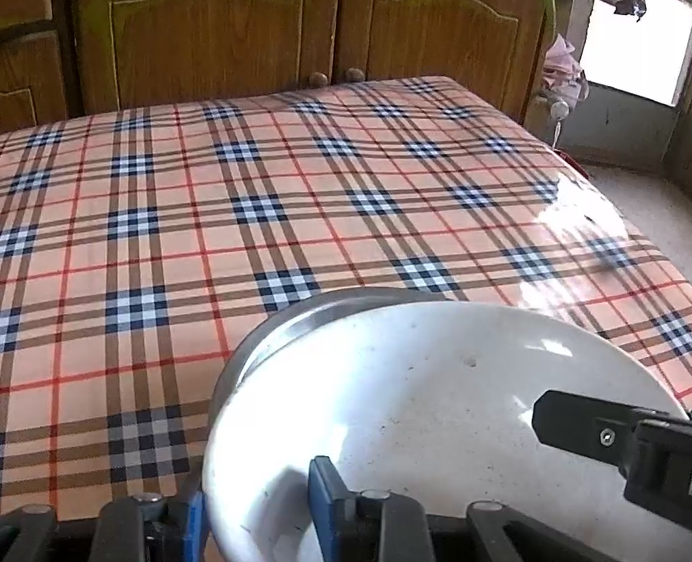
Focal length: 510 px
distance from camera to the spot at column 436, row 494:
17.2 cm
sensor-to-spot at column 29, row 294 distance:
29.9 cm
the spot at column 473, row 241 distance from lens:
41.3 cm
Euclidean distance the spot at column 29, row 294 to the spot at column 436, row 494:
28.8 cm
